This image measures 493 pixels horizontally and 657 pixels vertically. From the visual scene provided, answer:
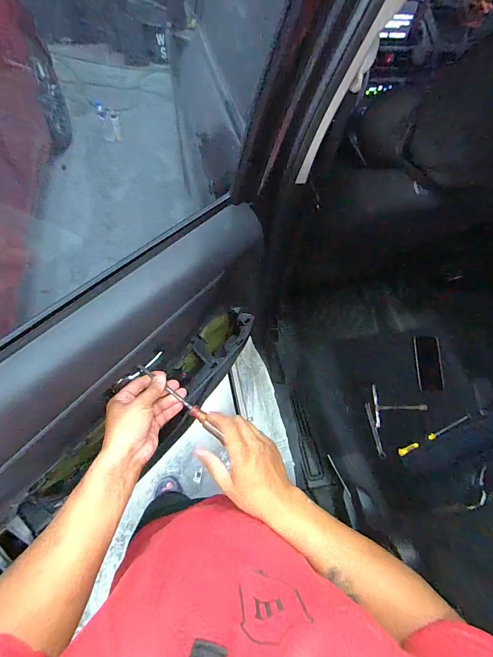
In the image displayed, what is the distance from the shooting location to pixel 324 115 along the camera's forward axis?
0.52 m

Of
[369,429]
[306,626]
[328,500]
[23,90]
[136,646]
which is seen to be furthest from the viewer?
[23,90]

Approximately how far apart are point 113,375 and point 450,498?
87.5 cm

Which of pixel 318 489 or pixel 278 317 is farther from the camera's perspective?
pixel 278 317

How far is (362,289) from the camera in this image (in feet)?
3.17

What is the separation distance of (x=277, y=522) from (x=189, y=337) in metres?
0.41

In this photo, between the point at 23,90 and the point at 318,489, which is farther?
the point at 23,90

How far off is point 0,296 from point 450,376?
4.891 ft

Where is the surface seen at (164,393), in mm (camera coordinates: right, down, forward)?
(-128, 103, 483)

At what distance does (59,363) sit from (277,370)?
2.700 ft

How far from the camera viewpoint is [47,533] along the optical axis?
35.8 centimetres

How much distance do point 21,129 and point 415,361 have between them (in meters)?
1.54

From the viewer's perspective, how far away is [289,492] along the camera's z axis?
419mm

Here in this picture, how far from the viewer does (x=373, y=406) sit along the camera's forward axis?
872 mm

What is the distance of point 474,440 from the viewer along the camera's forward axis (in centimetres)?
83.3

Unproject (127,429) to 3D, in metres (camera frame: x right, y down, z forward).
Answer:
(-0.161, 0.136, 0.415)

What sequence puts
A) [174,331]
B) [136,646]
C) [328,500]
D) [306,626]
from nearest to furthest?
[136,646] < [306,626] < [174,331] < [328,500]

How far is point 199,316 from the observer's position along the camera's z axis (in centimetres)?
71.1

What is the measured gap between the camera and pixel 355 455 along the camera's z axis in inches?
32.51

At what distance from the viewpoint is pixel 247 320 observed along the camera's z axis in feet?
2.55

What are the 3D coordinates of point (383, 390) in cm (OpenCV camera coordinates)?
(39.4, 17.9, 88.6)

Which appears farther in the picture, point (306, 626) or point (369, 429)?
point (369, 429)

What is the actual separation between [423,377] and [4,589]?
96.2 centimetres
